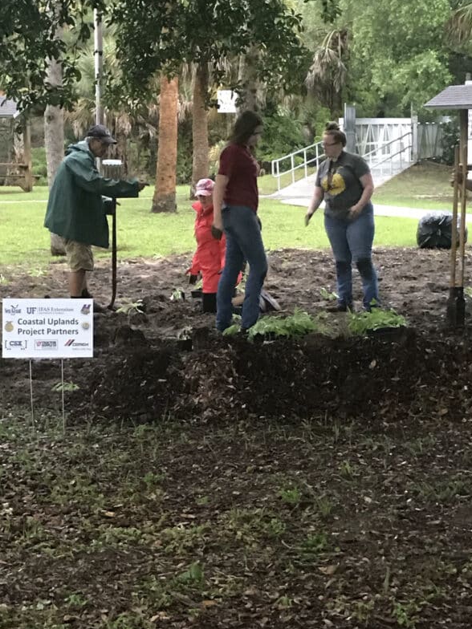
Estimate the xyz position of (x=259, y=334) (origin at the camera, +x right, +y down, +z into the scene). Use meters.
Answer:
(0.15, 0.13, 5.86)

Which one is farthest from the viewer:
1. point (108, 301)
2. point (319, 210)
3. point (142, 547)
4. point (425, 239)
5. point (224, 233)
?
point (319, 210)

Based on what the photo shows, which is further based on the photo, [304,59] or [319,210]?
[319,210]

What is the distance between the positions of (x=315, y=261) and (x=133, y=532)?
848 cm

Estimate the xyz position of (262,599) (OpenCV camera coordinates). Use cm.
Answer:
(10, 101, 324)

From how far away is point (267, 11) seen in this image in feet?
22.6

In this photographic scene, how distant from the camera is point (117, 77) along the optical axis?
8383 millimetres

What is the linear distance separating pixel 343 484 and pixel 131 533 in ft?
3.56

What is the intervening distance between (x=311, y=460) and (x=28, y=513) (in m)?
1.45

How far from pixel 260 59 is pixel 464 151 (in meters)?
1.90

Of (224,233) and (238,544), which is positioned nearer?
(238,544)

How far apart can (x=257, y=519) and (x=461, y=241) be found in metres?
3.93

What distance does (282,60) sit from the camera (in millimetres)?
7391

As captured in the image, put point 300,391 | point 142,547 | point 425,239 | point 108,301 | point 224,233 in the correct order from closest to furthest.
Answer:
point 142,547
point 300,391
point 224,233
point 108,301
point 425,239

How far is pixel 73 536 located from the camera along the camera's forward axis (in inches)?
149

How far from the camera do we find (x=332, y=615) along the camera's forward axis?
3.11m

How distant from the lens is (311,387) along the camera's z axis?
536 cm

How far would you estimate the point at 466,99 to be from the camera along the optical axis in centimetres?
2055

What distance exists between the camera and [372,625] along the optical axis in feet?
10.00

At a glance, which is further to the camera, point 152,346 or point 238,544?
point 152,346

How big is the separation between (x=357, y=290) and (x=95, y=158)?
3402mm

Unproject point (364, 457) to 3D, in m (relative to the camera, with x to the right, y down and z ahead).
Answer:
(0.66, 0.73, 4.67)

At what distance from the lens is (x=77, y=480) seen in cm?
436
